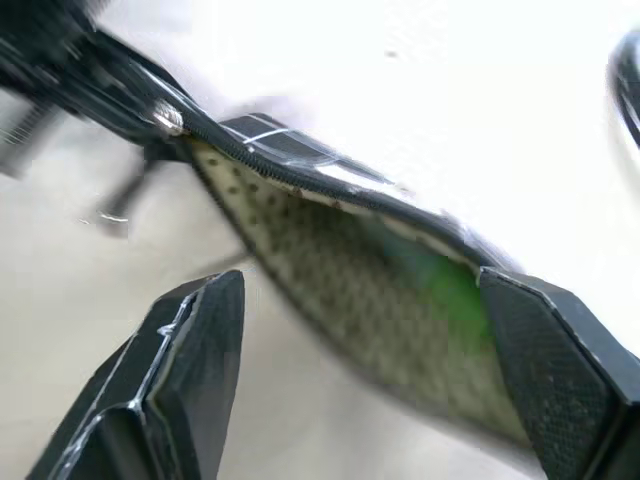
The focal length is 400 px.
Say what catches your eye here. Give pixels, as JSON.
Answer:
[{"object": "highlighter", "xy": [455, 295]}]

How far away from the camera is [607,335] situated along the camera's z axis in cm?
6.4

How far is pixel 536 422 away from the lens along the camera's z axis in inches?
2.91

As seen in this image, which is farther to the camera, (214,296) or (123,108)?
(123,108)

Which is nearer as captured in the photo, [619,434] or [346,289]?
[619,434]

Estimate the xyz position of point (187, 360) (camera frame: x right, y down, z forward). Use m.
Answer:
(-0.020, 0.019, 0.062)

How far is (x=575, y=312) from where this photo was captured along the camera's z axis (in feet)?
0.224

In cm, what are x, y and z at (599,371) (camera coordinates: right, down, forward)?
(4.3, 2.0, 5.9)

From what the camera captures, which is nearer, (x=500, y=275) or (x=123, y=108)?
(x=500, y=275)

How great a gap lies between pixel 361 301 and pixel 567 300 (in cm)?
8.7

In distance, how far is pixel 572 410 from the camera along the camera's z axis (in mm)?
64

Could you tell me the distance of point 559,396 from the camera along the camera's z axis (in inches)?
2.63

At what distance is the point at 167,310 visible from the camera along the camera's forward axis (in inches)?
2.77

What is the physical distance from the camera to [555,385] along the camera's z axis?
0.223 feet

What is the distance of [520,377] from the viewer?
8.0 cm

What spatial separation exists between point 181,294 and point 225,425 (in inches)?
1.09

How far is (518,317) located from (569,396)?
18 mm
